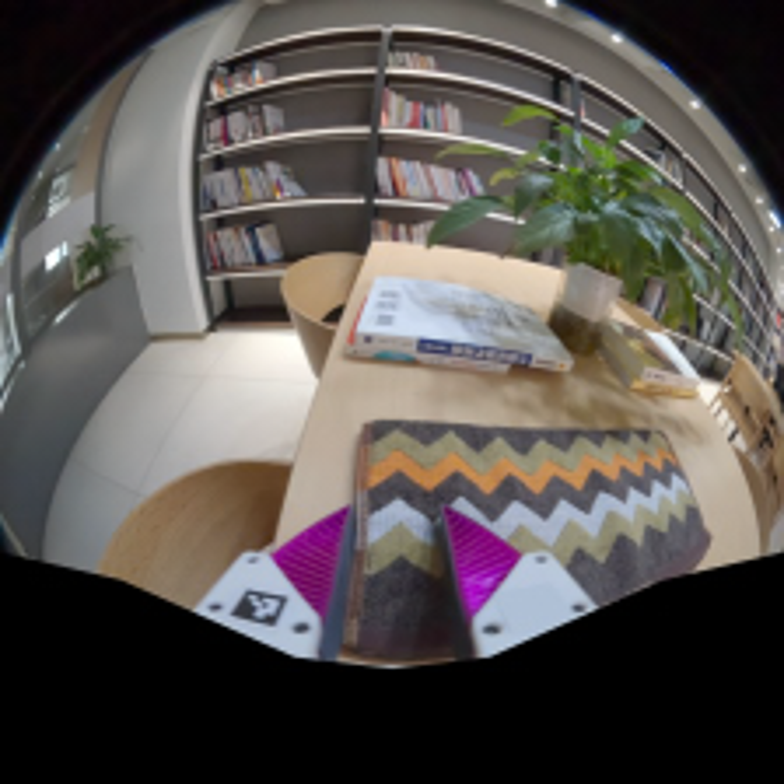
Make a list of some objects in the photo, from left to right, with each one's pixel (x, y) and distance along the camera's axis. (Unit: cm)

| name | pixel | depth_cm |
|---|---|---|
| wooden chair | [187, 533] | 23.0 |
| white paperback book | [267, 236] | 159.3 |
| wooden chair | [320, 285] | 73.9 |
| white paperback book | [418, 320] | 35.5 |
| zigzag patterned cloth pouch | [617, 509] | 18.4 |
| wooden chair | [628, 309] | 70.2 |
| yellow book | [635, 383] | 33.8 |

